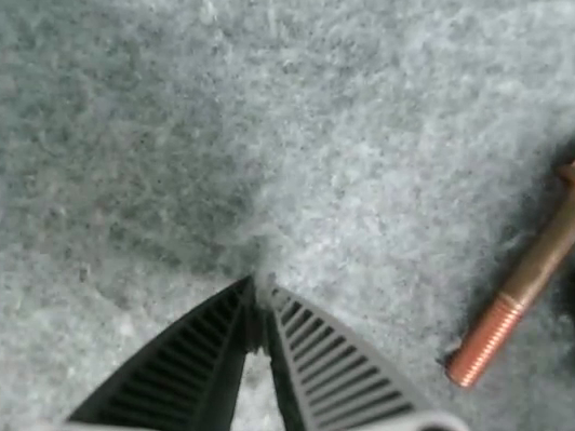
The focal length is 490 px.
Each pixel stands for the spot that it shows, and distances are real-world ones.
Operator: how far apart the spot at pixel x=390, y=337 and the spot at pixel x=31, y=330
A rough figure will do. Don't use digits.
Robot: ten centimetres
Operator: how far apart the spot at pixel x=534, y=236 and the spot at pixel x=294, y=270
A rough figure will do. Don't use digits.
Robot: seven centimetres
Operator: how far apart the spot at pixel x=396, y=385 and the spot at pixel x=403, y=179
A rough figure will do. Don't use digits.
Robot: six centimetres
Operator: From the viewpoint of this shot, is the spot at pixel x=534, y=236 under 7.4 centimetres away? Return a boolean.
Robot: false
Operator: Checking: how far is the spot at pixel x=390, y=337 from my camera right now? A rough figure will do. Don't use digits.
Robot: fourteen centimetres
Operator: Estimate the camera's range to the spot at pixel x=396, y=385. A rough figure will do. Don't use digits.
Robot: nine centimetres
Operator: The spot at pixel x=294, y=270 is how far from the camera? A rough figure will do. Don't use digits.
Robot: fourteen centimetres
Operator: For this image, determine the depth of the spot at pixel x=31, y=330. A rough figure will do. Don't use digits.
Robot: fourteen centimetres
